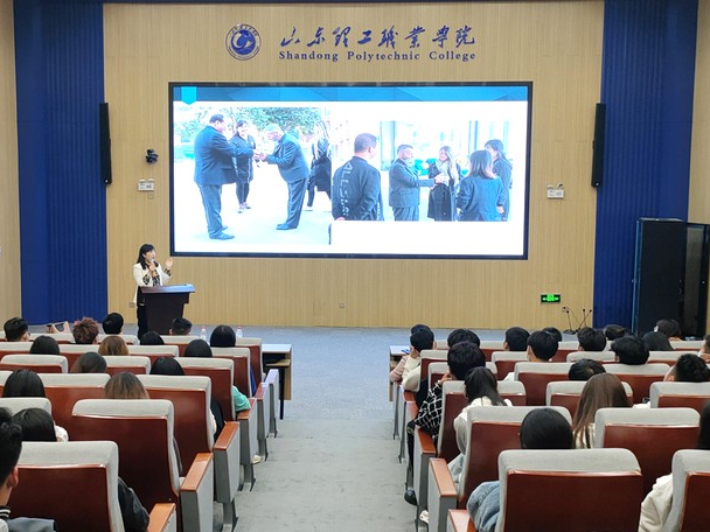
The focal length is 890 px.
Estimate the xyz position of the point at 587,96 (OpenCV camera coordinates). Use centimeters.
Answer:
(306, -223, 1183)

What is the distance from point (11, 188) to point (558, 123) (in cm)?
724

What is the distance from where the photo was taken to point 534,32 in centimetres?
1172

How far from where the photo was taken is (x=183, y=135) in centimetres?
1188

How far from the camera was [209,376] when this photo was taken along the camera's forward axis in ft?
17.4

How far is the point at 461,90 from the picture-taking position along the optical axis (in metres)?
11.8

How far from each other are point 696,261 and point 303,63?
5.64m

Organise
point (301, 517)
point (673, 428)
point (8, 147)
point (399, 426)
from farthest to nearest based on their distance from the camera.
1. point (8, 147)
2. point (399, 426)
3. point (301, 517)
4. point (673, 428)

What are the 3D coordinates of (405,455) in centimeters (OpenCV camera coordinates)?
(35, 130, 613)

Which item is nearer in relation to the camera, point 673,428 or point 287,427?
point 673,428

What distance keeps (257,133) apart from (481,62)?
3.09 metres

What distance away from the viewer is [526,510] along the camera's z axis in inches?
115

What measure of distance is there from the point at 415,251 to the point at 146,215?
145 inches

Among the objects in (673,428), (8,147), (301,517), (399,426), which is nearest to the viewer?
(673,428)

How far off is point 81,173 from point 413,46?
4.80 meters

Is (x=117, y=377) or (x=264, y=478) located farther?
(x=264, y=478)

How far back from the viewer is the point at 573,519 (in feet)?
9.70

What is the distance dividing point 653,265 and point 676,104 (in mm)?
2215

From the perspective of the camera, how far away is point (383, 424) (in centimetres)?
737

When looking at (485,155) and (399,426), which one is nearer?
(399,426)

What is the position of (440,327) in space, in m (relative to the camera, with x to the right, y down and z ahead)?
(1.16, 0.83, 12.08)

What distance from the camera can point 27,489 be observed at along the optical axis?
281cm

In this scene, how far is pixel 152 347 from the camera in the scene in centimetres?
619
